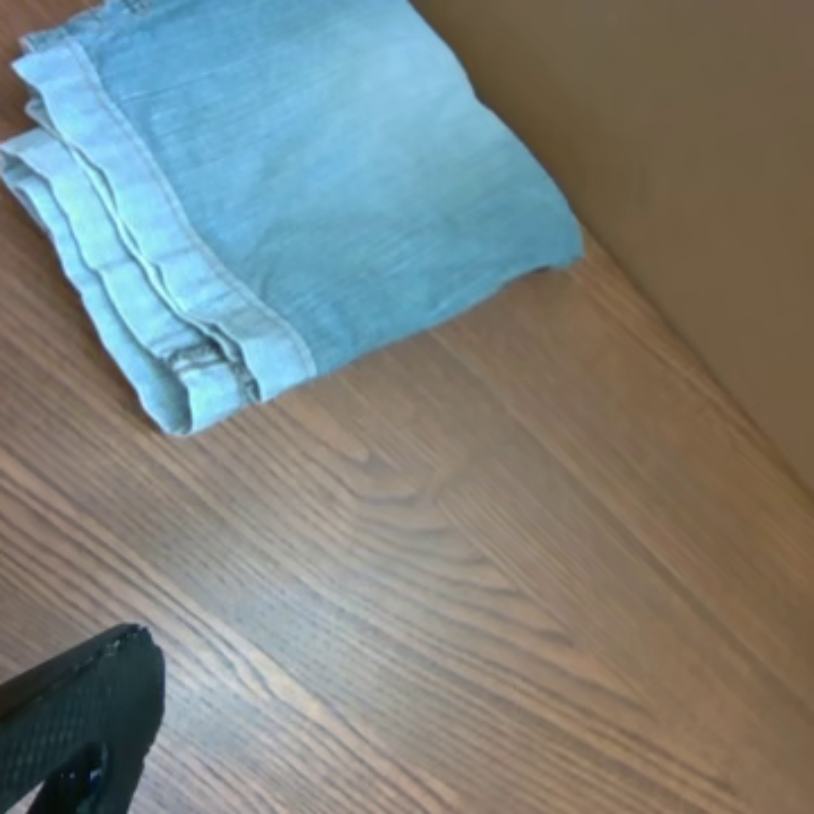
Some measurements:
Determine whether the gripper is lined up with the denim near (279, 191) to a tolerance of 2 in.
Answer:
no
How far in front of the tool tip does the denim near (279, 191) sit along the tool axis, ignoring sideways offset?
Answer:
About 341 mm along the axis.
